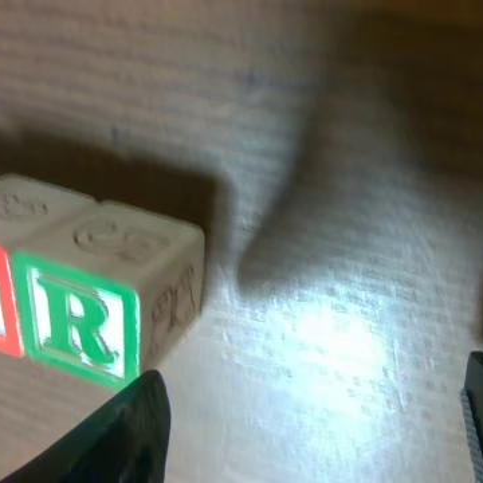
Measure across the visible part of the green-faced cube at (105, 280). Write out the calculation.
Physical span ~ 4.1 cm
Opposite edges: (80, 375), (126, 207)
Span in the image = sqrt((126 - 80)**2 + (375 - 207)**2) = 174 px
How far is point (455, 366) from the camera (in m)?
0.108
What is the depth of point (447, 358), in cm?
10.8
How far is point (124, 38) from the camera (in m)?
0.095
